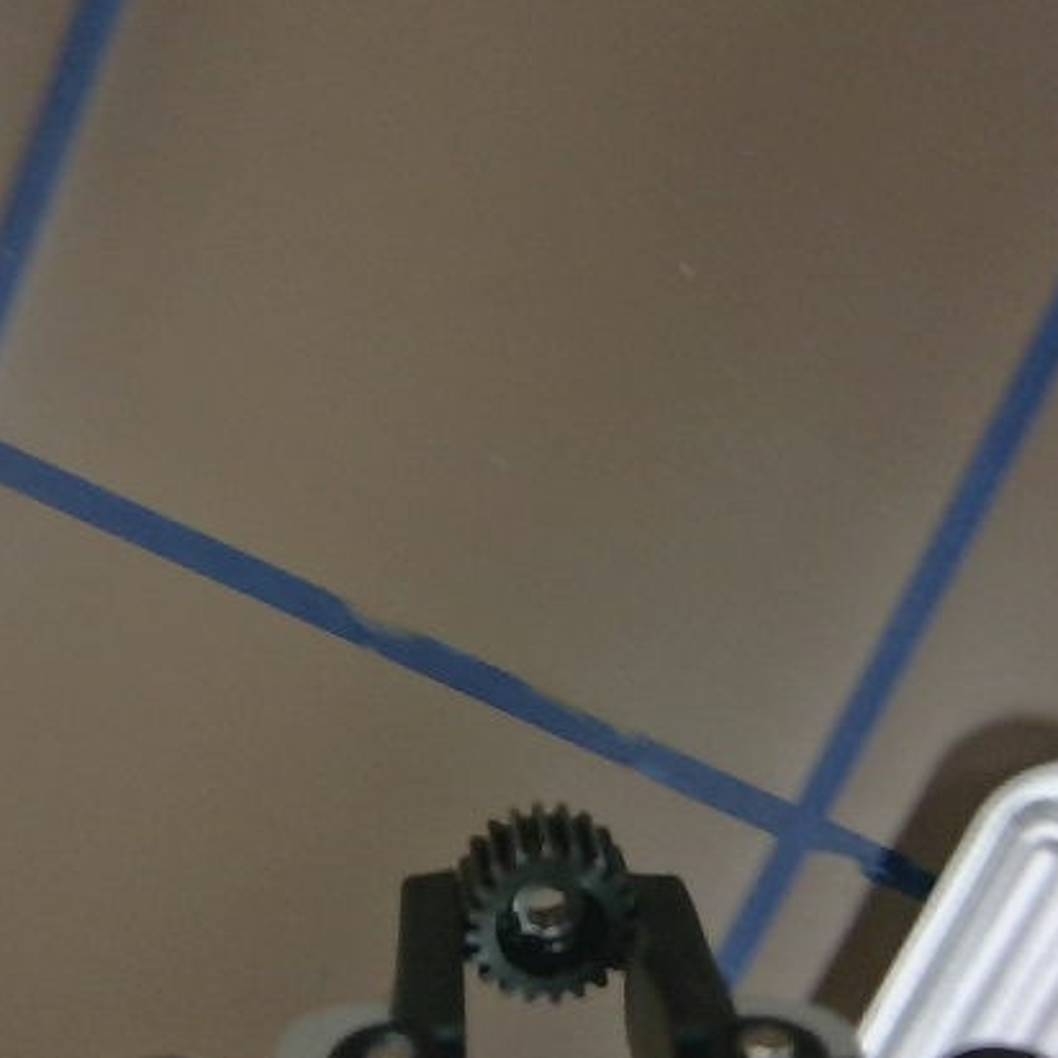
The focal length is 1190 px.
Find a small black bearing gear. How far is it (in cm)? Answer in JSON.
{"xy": [548, 905], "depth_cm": 15.3}
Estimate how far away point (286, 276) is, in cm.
28.6
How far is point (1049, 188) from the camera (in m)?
0.281
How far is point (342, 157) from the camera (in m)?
0.280
